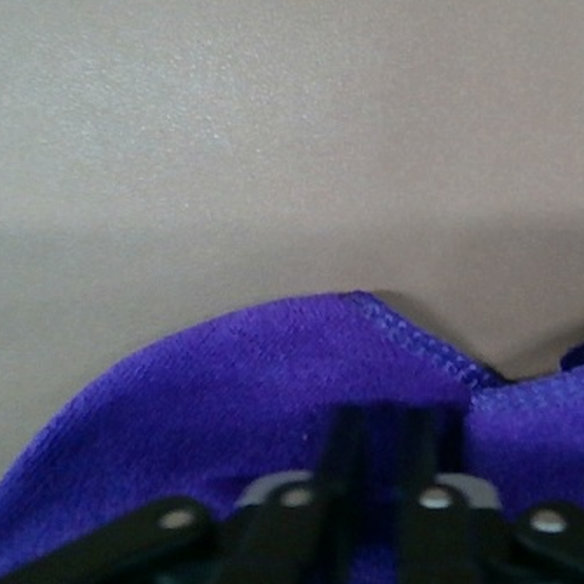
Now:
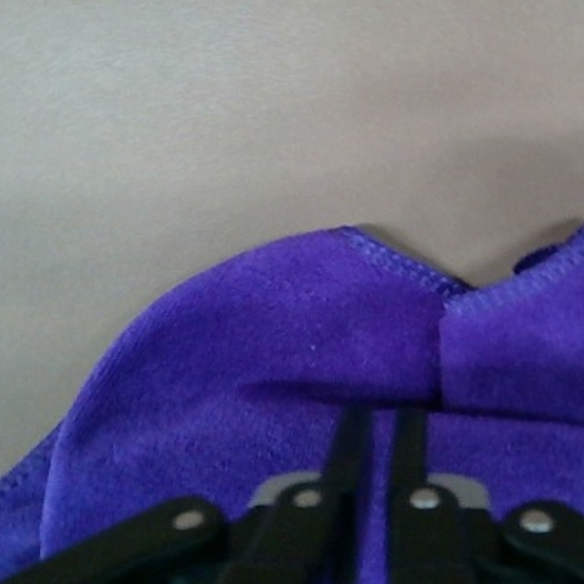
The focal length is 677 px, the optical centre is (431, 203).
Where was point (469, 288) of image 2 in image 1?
[504, 381]
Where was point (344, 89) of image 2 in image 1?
[372, 128]
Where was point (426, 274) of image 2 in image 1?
[451, 359]
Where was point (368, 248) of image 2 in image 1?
[385, 320]
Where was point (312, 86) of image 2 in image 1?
[336, 121]
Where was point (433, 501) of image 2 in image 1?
on the gripper
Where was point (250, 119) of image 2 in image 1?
[258, 154]
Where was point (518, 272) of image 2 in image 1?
[568, 368]
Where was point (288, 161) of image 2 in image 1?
[298, 207]
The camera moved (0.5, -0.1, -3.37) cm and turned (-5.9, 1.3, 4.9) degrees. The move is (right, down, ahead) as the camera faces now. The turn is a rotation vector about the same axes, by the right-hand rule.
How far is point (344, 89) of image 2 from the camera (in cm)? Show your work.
Same point in image 1: (372, 128)
Lens distortion: small
Corrected for the turn = (372, 128) rotated by (5.9, -1.3, -4.9) degrees = (346, 62)
Shift in y = 62 - 89 = -27 px
Pixels from centre = 62 - 203 = -141 px
Depth = (focal length · move down - pixels from centre · move ahead) / shift = (677 · (-0.1) - (-141) · (-3.37)) / (-27) = (-67.7 - 475.17) / (-27) = -542.87 / (-27) = 20.1 cm
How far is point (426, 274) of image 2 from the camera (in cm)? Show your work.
Same point in image 1: (451, 359)
Lens distortion: small
Corrected for the turn = (451, 359) rotated by (5.9, -1.3, -4.9) degrees = (445, 285)
Shift in x = 445 - 426 = 19 px
Pixels from centre = 445 - 431 = 14 px
Depth = (focal length · move right - pixels from centre · move ahead) / shift = (677 · 0.5 - 14 · (-3.37)) / 19 = (338.5 - (-47.18)) / 19 = 385.68 / 19 = 20.3 cm
